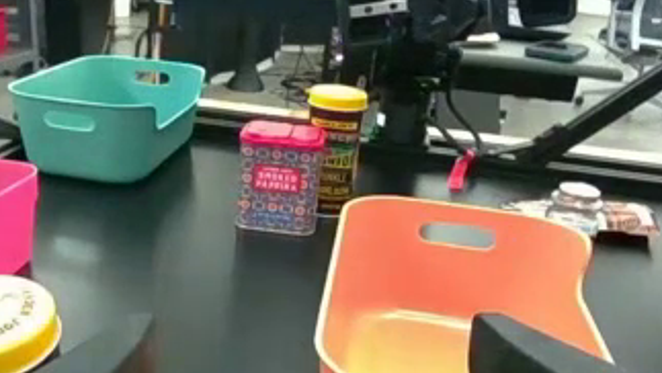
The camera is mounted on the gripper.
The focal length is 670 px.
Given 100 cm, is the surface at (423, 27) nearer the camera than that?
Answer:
yes
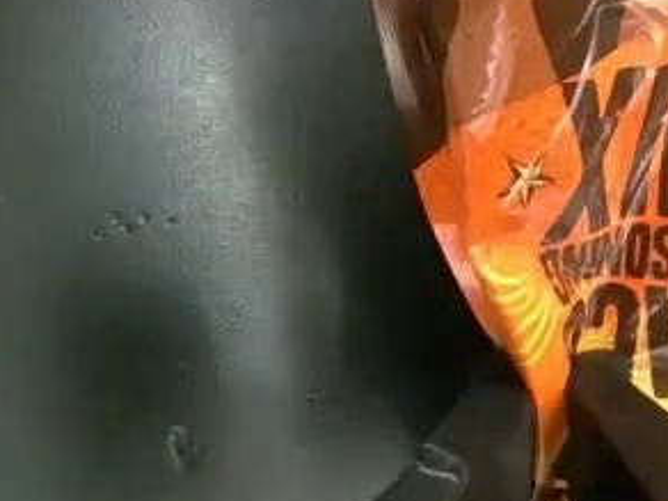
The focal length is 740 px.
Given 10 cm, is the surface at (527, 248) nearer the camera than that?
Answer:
yes
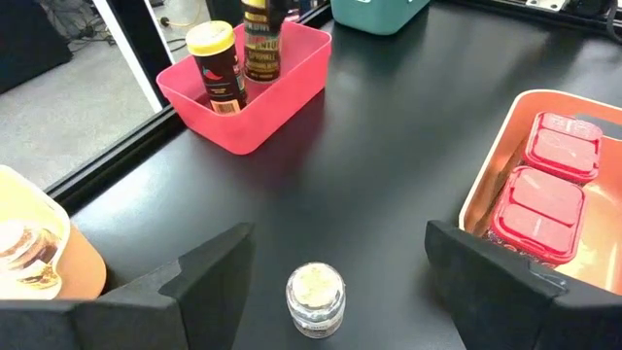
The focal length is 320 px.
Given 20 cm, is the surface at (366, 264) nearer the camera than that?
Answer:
no
